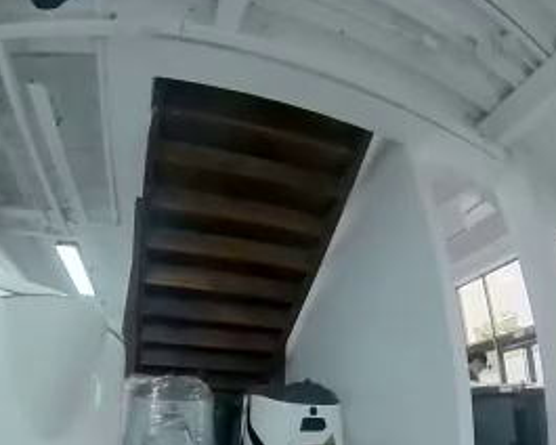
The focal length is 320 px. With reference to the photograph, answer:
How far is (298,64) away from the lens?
5.148 ft

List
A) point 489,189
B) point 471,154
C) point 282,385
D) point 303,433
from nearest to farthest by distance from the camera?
1. point 303,433
2. point 282,385
3. point 471,154
4. point 489,189

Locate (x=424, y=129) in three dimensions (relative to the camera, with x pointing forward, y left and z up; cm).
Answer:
(187.1, -83.1, 56.0)

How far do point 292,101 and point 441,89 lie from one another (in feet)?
3.065

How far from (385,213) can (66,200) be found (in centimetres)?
231.7

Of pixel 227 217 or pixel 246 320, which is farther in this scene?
pixel 246 320

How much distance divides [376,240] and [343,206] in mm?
333

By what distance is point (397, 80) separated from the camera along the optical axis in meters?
1.870

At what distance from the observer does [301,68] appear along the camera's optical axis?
62.51 inches

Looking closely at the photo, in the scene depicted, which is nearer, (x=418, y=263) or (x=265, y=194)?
(x=418, y=263)

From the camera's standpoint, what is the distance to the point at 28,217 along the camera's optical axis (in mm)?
2222

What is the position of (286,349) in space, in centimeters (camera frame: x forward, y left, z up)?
(280.0, -10.4, -115.7)

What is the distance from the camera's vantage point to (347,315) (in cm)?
206.9

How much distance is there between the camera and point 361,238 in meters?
2.154

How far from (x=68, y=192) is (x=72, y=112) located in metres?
0.564

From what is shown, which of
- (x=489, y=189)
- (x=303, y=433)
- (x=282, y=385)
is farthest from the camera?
(x=489, y=189)

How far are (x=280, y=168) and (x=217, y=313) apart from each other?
118.1 cm

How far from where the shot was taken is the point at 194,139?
1.929 m

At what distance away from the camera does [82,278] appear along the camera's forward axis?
9.806 ft

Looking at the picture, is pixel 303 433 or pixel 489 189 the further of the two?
pixel 489 189

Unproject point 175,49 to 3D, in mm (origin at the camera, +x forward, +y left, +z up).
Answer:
(1445, 434, 822)

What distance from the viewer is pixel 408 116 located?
5.929ft

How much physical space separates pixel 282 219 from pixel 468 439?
1642 millimetres
